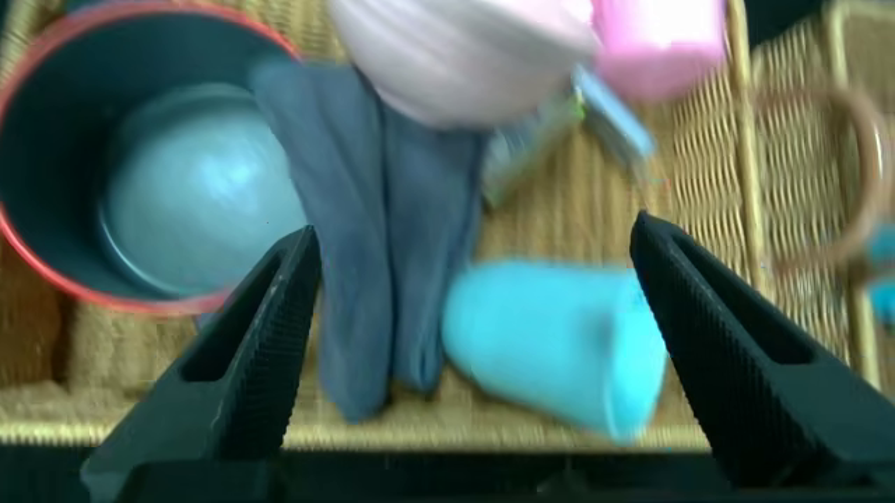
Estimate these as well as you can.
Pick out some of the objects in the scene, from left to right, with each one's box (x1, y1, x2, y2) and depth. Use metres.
woven wicker basket: [0, 0, 878, 451]; 0.300 m
dark bowl with red rim: [0, 1, 295, 314]; 0.249 m
dark blue cloth: [252, 61, 488, 421]; 0.238 m
light blue cup: [442, 261, 667, 443]; 0.190 m
blue plastic object: [572, 66, 656, 166]; 0.304 m
pink cup: [592, 0, 726, 101]; 0.272 m
woven wicker basket: [752, 0, 895, 400]; 0.302 m
brown ring handle: [757, 88, 895, 275]; 0.234 m

